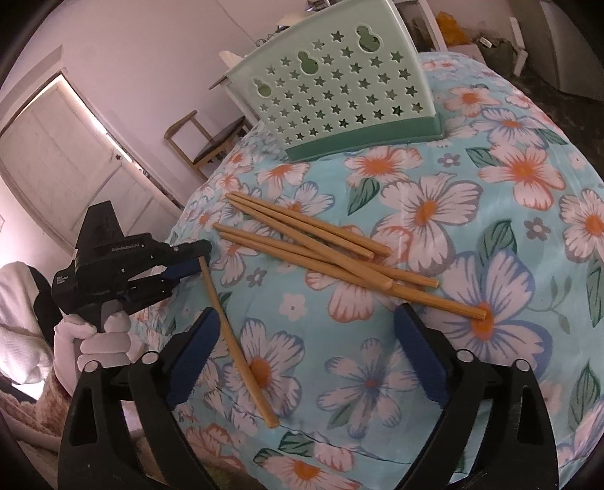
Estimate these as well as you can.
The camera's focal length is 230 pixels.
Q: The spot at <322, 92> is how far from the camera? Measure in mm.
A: 182 mm or so.
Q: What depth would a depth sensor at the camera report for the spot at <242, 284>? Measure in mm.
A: Maybe 179 mm.
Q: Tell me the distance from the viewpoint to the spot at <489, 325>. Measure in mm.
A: It's roughly 76 mm from the lens.
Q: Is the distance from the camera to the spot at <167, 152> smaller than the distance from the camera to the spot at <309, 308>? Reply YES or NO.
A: NO
